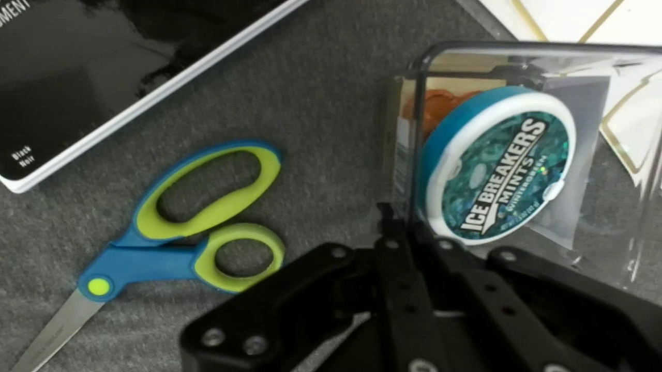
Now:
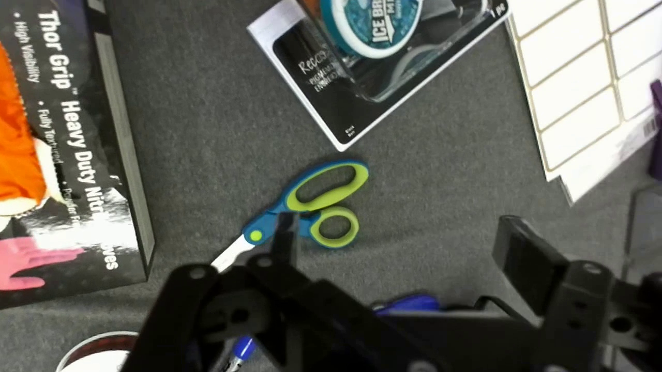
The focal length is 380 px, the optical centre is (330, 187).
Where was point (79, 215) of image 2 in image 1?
out of view
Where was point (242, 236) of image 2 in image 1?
[77, 290]
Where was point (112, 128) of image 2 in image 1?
out of view
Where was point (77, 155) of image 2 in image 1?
out of view
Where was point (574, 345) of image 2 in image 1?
on the gripper
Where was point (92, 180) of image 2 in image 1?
out of view
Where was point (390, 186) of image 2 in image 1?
[336, 183]
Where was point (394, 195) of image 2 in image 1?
[345, 196]
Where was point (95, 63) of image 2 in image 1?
out of view
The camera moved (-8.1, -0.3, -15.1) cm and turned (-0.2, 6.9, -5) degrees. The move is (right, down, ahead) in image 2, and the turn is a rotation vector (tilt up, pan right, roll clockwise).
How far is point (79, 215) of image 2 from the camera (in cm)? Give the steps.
Same point in image 1: out of view, so can't triangulate
Depth by eye ~ 24.1 cm
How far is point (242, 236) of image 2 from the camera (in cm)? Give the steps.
Same point in image 1: (77, 290)
Lens distortion: small
Corrected for the turn = (77, 290) rotated by (0.2, -6.9, 5) degrees = (-4, 272)
Shift in x = -4 - 242 = -246 px
Pixels from centre = -4 - 330 = -334 px
Depth = (focal length * move right - pixels from centre * move ahead) / shift = (380 * (-8.1) - (-334) * (-15.1)) / (-246) = (-3078 - 5043.4) / (-246) = -8121.4 / (-246) = 33.0 cm
